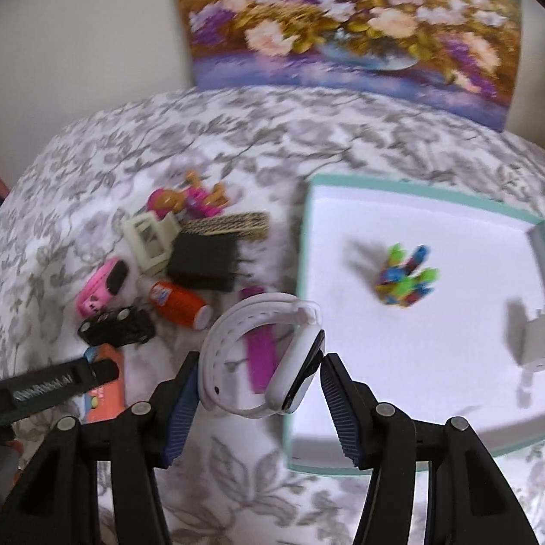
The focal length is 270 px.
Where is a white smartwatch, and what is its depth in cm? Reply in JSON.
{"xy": [296, 368], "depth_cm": 10.2}
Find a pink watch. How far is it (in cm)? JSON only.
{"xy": [104, 285], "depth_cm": 19.9}
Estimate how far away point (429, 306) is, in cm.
18.4
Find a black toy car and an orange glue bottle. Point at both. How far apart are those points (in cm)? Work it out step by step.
Black toy car: pixel (117, 333), depth ≈ 19.3 cm
Orange glue bottle: pixel (180, 305), depth ≈ 19.8 cm
Difference in the image plane ≈ 6.0 cm
Depth difference = 19.8 - 19.3 = 0.5 cm
Straight-line distance = sqrt(difference in the image plane^2 + depth difference^2) = sqrt(6.0^2 + 0.5^2) = 6.0 cm
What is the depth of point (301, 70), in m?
0.34
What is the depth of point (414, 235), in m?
0.21
